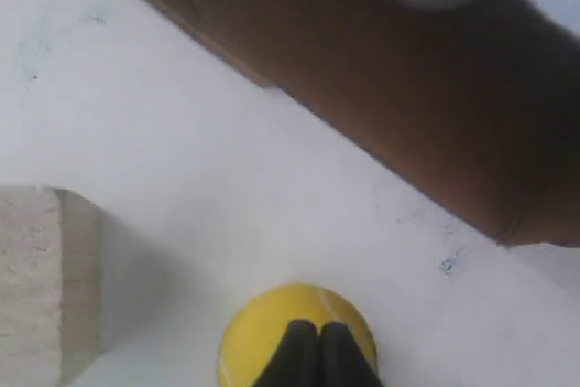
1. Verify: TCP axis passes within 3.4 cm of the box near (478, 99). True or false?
false
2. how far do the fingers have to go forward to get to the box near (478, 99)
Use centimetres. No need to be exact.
15 cm
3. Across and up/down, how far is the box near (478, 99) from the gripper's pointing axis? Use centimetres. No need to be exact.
right: 8 cm; up: 4 cm
